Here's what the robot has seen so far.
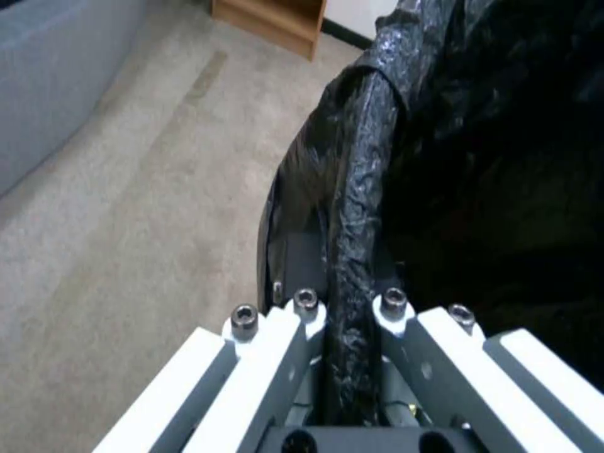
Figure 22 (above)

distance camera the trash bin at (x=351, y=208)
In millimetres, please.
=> About 98 mm from the camera.
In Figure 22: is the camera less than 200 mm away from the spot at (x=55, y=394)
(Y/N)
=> N
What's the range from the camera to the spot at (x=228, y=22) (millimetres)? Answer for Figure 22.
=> It's roughly 1133 mm from the lens.
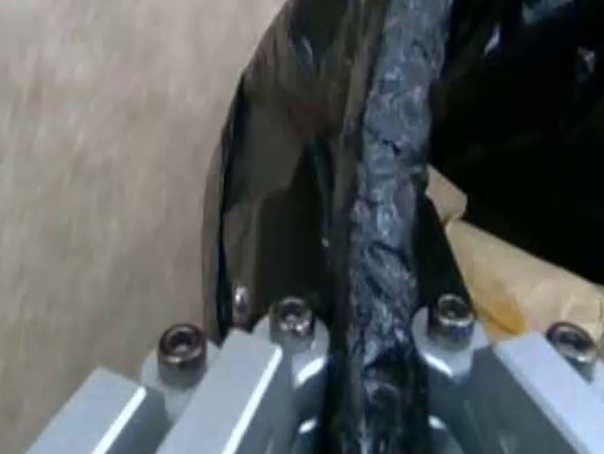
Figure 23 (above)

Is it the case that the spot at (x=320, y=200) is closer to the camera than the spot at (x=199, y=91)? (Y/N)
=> Y
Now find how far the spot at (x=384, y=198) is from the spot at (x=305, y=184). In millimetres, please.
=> The distance is about 28 mm.
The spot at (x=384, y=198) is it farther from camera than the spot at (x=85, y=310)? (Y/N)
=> N
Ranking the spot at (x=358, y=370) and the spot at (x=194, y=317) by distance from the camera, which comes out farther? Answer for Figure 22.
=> The farther one is the spot at (x=194, y=317).
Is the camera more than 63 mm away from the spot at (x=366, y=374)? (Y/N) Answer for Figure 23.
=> Y
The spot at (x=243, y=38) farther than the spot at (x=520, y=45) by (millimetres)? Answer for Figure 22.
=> It's 932 mm farther away.
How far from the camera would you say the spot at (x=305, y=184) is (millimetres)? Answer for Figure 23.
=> Close to 121 mm.
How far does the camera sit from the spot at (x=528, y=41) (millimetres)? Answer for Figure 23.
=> Somewhere near 191 mm.
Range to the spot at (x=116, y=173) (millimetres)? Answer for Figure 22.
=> 576 mm from the camera.
